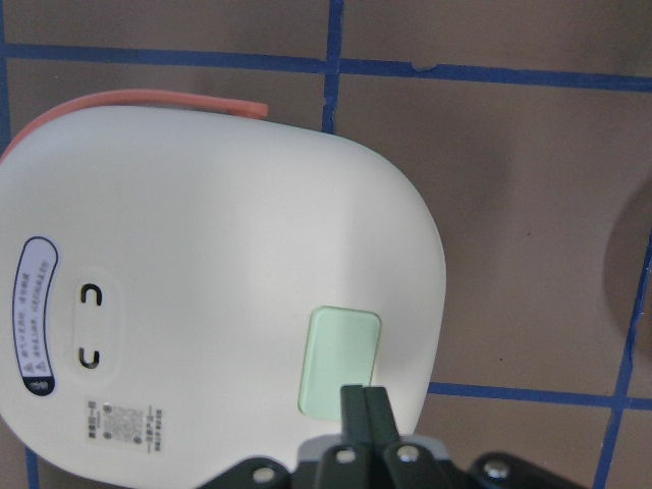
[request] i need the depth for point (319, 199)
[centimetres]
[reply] Approx. 16.4 centimeters
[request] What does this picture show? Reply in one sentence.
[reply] A smooth white rounded object with a pale green panel sits on a brown surface marked with blue lines, with a black gripper at the bottom edge.
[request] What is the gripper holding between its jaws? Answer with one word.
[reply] Nothing
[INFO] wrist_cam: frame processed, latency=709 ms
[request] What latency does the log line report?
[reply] The reported latency is 709 ms.
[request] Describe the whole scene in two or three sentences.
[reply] A large white object with rounded corners fills the left side of the view, with a pale green panel, a blue-edged label, a printed code and a reddish strip along its top edge. It rests on a brown surface divided by a grid of blue lines. A black gripper reaches in from the bottom.
